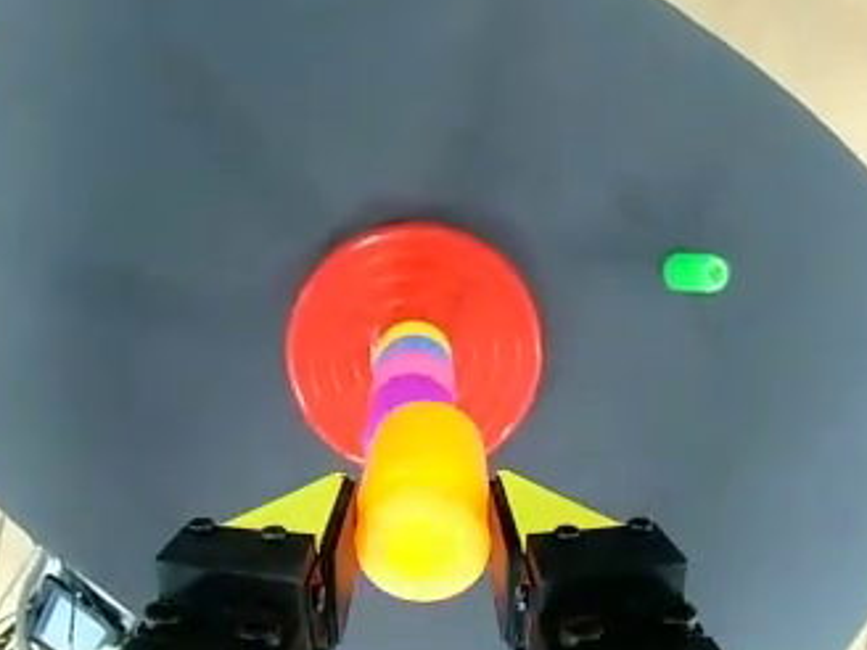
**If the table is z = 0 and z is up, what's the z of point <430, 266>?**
0.9 in.

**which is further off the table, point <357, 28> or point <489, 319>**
Point <489, 319>.

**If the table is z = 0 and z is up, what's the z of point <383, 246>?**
0.9 in.

